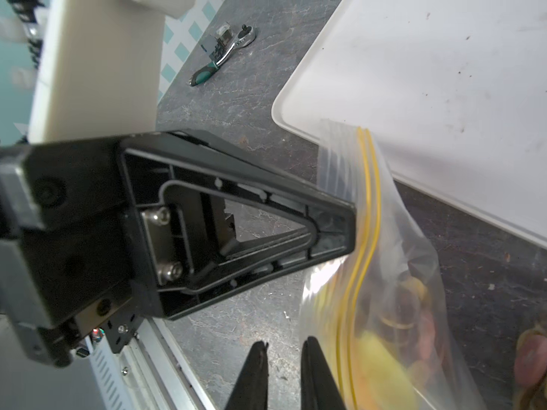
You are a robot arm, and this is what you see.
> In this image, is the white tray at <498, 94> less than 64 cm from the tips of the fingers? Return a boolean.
true
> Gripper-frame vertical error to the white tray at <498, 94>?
7.9 cm up
